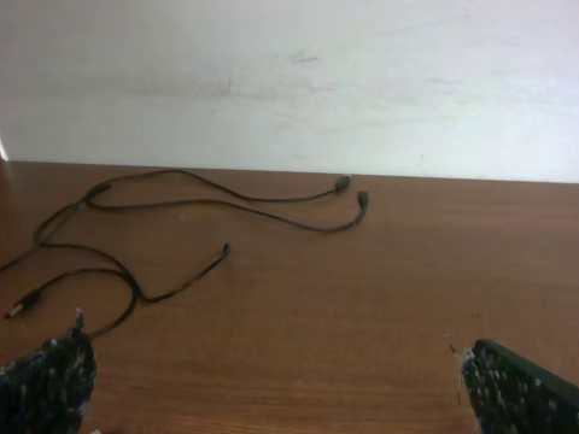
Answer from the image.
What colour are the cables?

The cables are black.

Determine the distance from the white wall at pixel (x=386, y=72) to the spot at pixel (x=568, y=37). Answer in a sentence.

The estimated distance from the spot at pixel (x=568, y=37) to the white wall at pixel (x=386, y=72) is 232mm.

distance from the spot at pixel (x=562, y=115) to the spot at pixel (x=466, y=203)? Answer in a sentence.

The 3D distance between the spot at pixel (x=562, y=115) and the spot at pixel (x=466, y=203) comes to 192mm.

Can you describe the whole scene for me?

Thin dark cables lie in loose curves on the left and middle of a brown wooden surface, with a pale wall behind it. Dark, speckled gripper fingers show at the lower left and lower right edges. The right side of the surface is mostly clear.

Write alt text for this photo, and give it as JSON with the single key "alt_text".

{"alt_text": "Loose cables on a wooden surface in front of a plain wall, with gripper fingers at the lower corners."}

The spot at pixel (x=80, y=121) vs the spot at pixel (x=315, y=368), which is nearer the lens? Answer in a sentence.

From the camera's viewpoint, the closer of the spot at pixel (x=80, y=121) and the spot at pixel (x=315, y=368) is the spot at pixel (x=315, y=368).

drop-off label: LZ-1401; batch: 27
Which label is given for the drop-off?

The drop-off label is LZ-1401.

Tell me how far into the scene the white wall at pixel (x=386, y=72) sits, measured from the camera. Answer in a sentence.

The picture puts the white wall at pixel (x=386, y=72) at a depth of 547mm.

